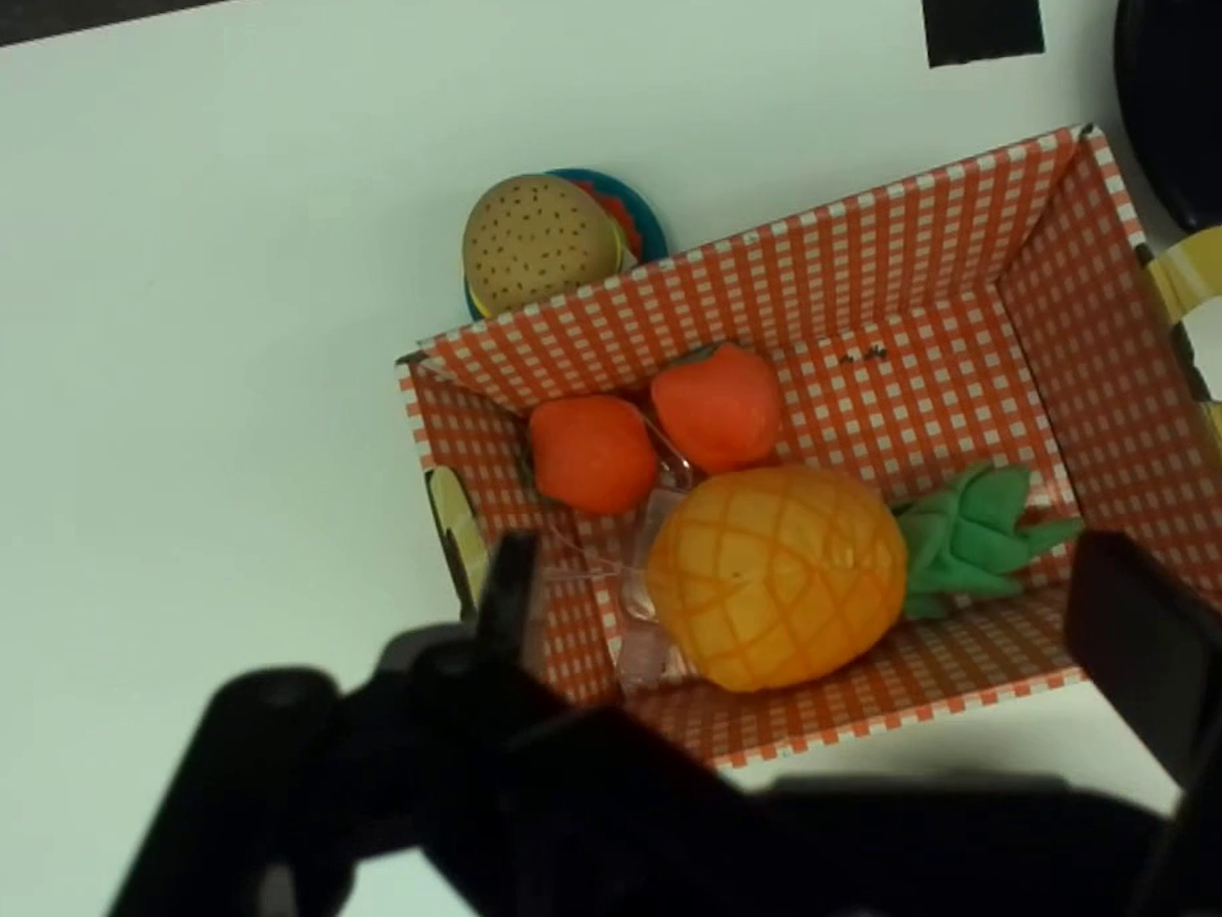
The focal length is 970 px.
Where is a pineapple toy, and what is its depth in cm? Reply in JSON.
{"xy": [785, 563], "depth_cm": 35.1}
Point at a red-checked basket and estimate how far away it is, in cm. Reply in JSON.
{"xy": [950, 309], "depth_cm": 42.5}
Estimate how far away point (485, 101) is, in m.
0.483
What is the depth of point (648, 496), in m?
0.427
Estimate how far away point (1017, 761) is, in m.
0.404
